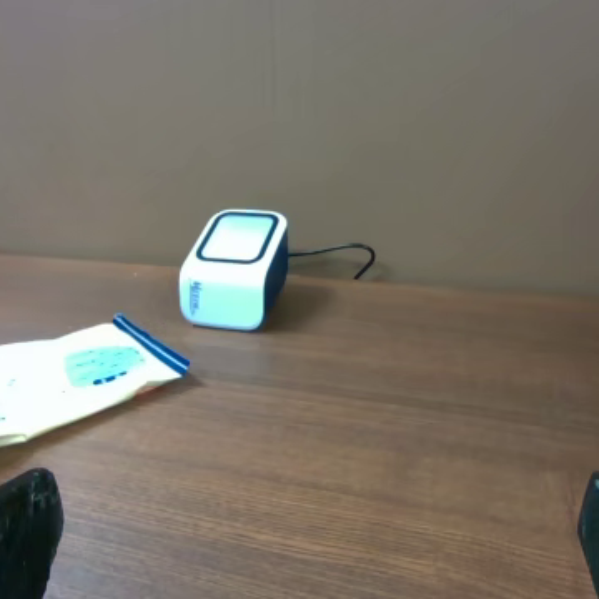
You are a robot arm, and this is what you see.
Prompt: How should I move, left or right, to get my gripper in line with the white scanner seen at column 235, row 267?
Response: left

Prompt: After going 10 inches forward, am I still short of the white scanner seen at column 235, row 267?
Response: Yes.

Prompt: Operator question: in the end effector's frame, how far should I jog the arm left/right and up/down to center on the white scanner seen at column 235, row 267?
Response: Left: 3.4 inches, then down: 4.6 inches.

